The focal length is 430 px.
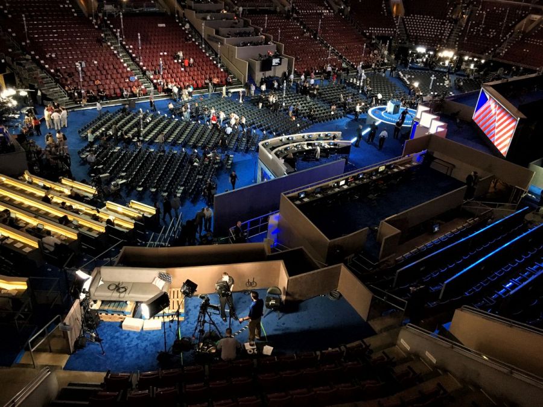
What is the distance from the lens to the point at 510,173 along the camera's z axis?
16.7 metres

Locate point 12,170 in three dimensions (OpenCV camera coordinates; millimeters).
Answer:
(-9902, -1271, 16391)

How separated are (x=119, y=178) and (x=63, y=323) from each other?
9.54 meters

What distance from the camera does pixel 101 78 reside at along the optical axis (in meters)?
27.2

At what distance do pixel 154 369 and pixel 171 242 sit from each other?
18.6 ft

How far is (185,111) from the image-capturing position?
24688mm

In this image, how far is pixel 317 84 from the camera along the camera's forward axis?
108 ft

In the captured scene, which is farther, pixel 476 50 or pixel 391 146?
pixel 476 50

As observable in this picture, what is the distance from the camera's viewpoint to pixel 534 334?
8297 millimetres

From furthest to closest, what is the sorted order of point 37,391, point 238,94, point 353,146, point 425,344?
point 238,94
point 353,146
point 425,344
point 37,391

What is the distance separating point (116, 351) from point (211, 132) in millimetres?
14887

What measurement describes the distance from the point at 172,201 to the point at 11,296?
6657 mm

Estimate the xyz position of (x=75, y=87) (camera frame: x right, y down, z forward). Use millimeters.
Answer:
(-11910, -7062, 25953)

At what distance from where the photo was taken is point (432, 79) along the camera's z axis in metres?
35.6

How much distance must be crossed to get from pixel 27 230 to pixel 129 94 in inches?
623

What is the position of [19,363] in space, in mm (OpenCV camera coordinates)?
(-5486, 3482, 9320)

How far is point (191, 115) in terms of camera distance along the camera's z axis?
83.4 feet

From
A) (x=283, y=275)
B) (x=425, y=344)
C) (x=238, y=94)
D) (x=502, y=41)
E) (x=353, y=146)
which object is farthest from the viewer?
(x=502, y=41)

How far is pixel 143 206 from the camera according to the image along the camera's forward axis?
52.0ft

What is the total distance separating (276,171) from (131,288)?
885cm

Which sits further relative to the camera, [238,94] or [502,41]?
[502,41]

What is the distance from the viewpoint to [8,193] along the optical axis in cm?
1494

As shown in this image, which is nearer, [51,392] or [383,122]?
[51,392]
